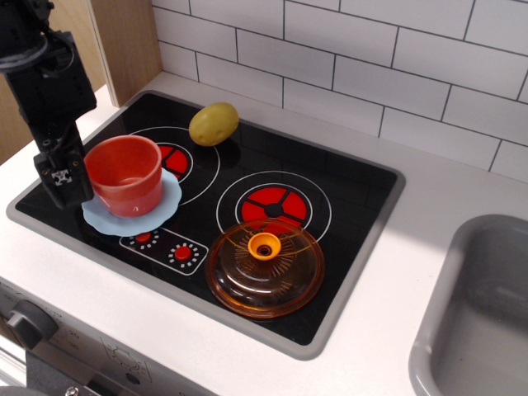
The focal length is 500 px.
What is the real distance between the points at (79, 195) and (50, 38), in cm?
11.0
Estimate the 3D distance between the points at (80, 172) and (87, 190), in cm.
1.9
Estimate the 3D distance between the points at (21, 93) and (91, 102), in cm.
4.3
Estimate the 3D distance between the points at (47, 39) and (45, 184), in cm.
9.5
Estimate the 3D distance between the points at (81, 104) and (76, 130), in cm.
6.6
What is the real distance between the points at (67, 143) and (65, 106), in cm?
7.3
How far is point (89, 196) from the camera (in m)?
0.36
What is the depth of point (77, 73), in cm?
32.6
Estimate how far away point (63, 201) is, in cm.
36.1
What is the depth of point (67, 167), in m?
0.33
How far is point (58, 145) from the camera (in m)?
0.32
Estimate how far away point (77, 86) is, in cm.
33.2
